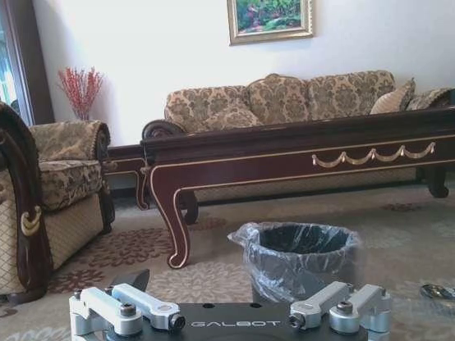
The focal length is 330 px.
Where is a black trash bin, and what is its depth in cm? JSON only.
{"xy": [291, 258], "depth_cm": 57.5}
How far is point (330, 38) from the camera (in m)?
3.063
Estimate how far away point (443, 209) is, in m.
1.682
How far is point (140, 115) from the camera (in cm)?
320.5
